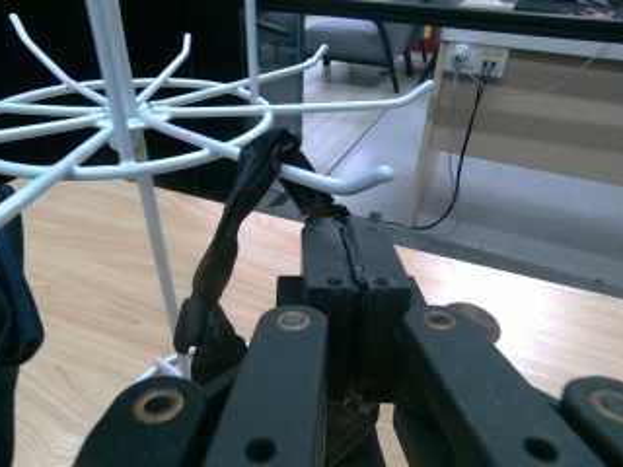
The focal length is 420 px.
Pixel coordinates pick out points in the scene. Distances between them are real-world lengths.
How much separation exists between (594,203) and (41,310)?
207.1 cm

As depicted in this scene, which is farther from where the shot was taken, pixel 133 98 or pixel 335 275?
pixel 133 98

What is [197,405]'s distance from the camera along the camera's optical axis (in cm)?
5.5

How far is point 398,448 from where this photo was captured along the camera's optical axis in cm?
25.8

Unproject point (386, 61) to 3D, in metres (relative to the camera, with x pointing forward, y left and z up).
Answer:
(2.918, -0.516, 1.190)

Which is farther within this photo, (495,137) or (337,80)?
(337,80)

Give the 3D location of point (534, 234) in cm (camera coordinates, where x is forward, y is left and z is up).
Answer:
(162.5, -85.4, -0.3)

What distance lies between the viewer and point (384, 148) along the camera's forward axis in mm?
2188

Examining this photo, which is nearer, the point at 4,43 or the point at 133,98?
the point at 133,98

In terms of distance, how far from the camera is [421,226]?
1.646 m

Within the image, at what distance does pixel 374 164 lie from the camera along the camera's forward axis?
2.045 meters

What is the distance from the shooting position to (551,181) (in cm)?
196.8

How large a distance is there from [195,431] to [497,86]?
1381 mm

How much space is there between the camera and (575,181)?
6.469 ft

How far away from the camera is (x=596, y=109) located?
3.859 feet

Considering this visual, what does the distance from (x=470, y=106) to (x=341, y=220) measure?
132.2cm

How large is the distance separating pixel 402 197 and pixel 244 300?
150.8 centimetres

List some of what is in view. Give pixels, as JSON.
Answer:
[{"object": "white hook", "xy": [353, 181]}]
